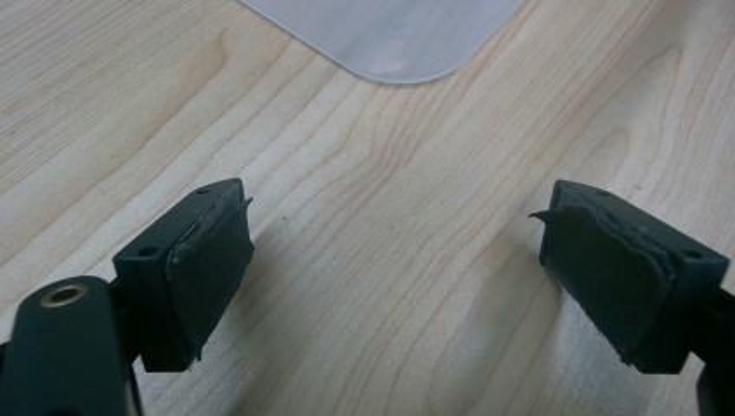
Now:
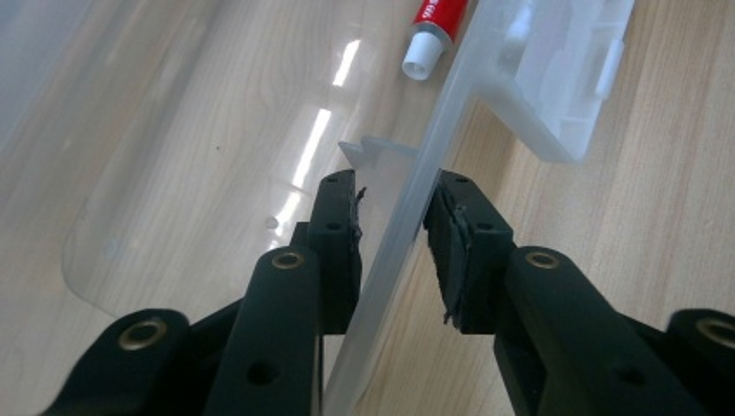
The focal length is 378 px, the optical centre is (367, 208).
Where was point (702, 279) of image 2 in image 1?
out of view
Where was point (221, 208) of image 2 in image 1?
out of view
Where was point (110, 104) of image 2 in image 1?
out of view
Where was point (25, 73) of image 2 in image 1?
out of view
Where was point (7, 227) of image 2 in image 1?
out of view
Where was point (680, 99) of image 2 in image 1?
out of view
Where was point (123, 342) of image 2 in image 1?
on the gripper
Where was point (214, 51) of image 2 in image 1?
out of view
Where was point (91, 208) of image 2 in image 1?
out of view
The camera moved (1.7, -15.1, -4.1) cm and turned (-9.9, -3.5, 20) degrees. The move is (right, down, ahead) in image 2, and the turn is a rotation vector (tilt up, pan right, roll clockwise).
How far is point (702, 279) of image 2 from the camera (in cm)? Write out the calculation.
Same point in image 1: out of view, so can't triangulate
Estimated depth ≈ 14.6 cm
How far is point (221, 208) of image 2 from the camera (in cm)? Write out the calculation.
Same point in image 1: out of view, so can't triangulate
Estimated depth ≈ 18.7 cm
